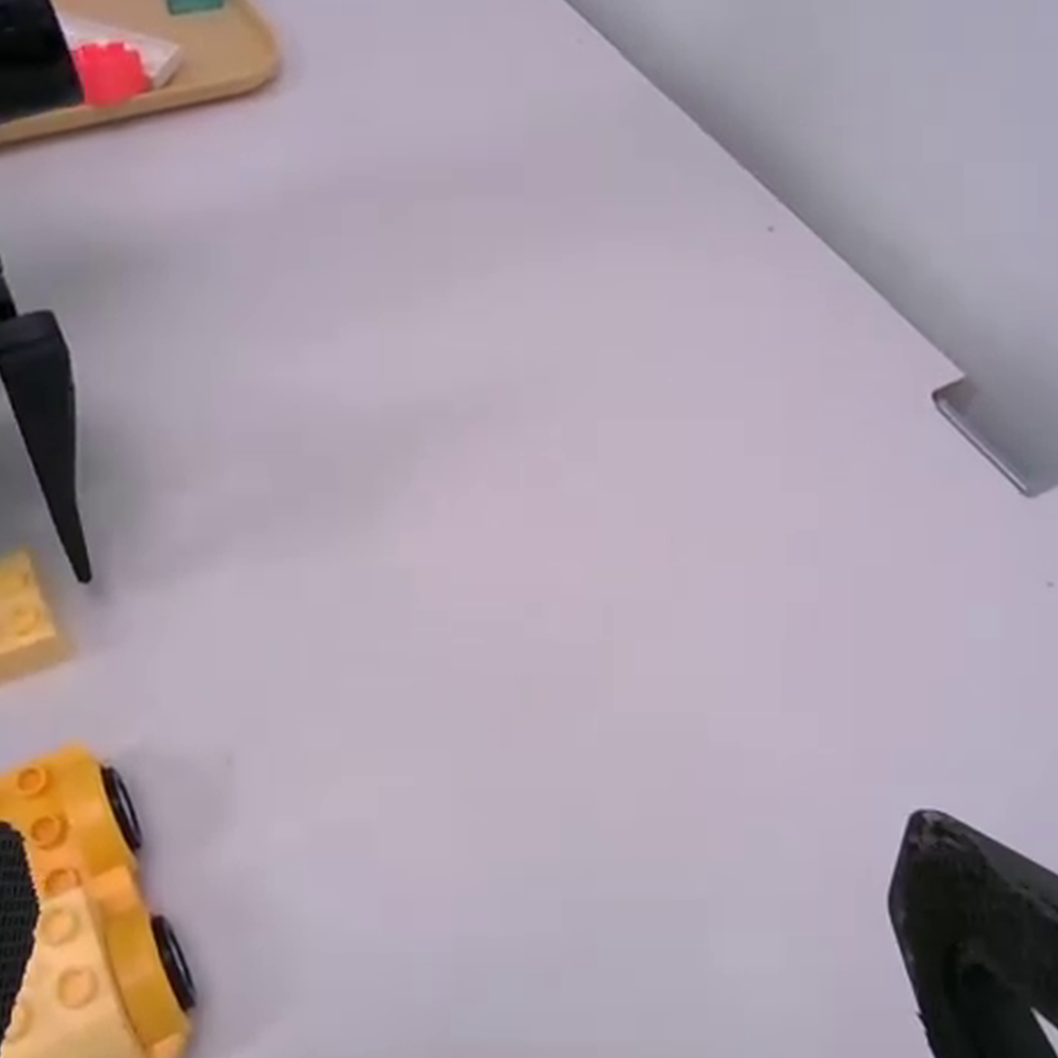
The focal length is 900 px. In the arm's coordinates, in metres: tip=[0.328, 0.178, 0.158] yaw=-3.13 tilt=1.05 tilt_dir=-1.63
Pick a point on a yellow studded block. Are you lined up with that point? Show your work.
Yellow studded block: at (1, 633)
Going straight down, the gripper lands at: (390, 1041)
Error right in the image ~ -0.131 m
Error up in the image ~ 0.114 m
Image right, in the arm's axes = (cos(yaw), sin(yaw)) = (cos(-3.13), sin(-3.13)) = (-1.000, -0.012)
Image up, in the arm's axes = (-sin(yaw), cos(yaw)) = (0.012, -1.000)
Move = error right * image right + error up * image up = -0.131 * (-1.000, -0.012) + 0.114 * (0.012, -1.000) = (0.132, -0.112) m
Target = tip + move = (0.328, 0.178) + (0.132, -0.112) = (0.460, 0.066) m
Distance to move = sqrt(0.132**2 + (-0.112)**2) = 0.173 m
Lined up (within 0.02 m)? 0.173 >= 0.02, so no
